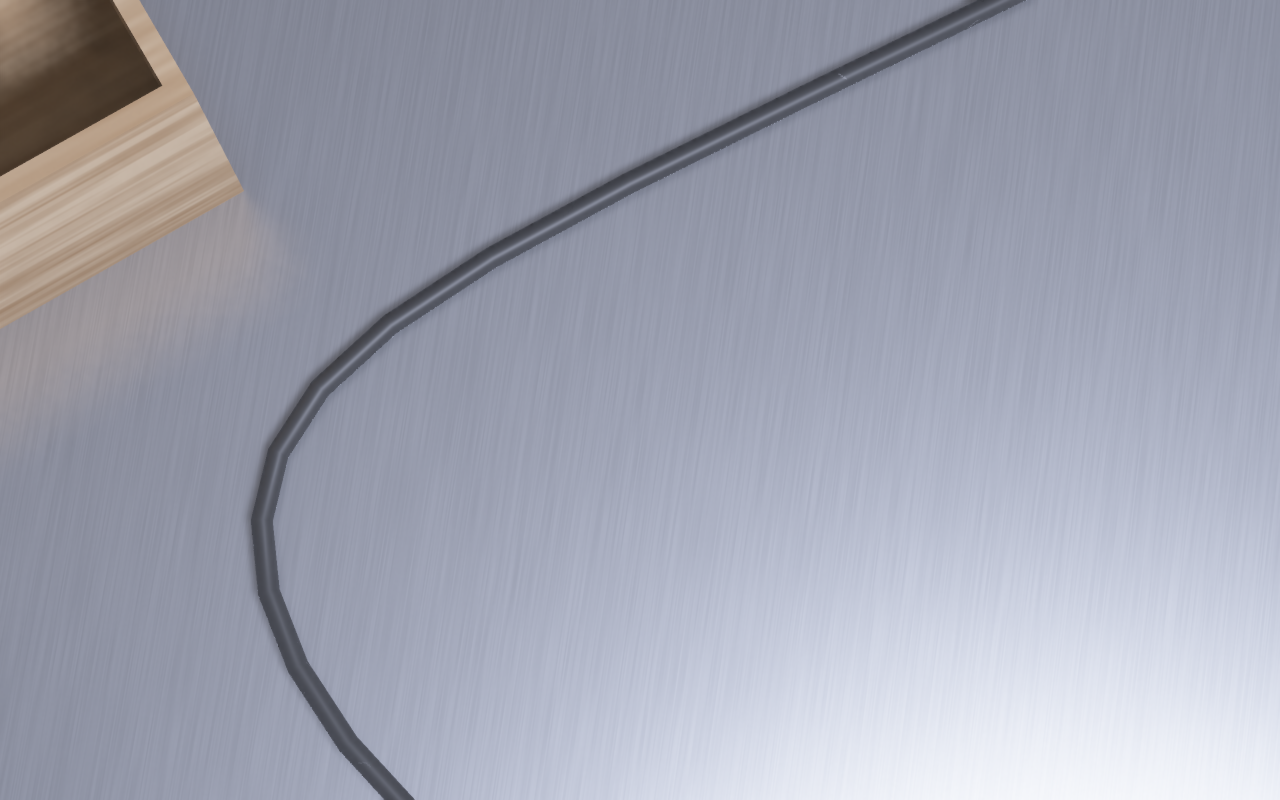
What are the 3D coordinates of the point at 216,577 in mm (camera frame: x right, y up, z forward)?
(-103, -43, 759)

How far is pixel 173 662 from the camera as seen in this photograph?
75.6cm

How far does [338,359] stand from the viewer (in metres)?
0.764

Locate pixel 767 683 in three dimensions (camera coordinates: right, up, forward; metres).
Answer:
(0.031, -0.068, 0.755)

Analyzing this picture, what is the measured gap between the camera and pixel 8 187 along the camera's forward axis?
0.686 metres

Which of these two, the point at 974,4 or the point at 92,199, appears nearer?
the point at 92,199

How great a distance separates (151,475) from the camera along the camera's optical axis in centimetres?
76.4

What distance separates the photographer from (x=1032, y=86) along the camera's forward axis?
30.75 inches

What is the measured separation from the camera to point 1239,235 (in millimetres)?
774

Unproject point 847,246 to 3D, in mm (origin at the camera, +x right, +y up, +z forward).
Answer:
(51, 38, 774)

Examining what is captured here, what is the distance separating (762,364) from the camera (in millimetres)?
769

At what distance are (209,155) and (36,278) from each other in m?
0.054

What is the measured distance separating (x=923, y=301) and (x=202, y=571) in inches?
7.42

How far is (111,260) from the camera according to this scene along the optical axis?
0.769 m

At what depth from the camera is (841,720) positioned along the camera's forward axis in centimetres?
75.3

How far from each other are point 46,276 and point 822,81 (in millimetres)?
196

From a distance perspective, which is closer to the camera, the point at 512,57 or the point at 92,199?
the point at 92,199

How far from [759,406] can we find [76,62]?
0.190 m

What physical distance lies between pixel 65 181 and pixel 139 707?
5.33 inches
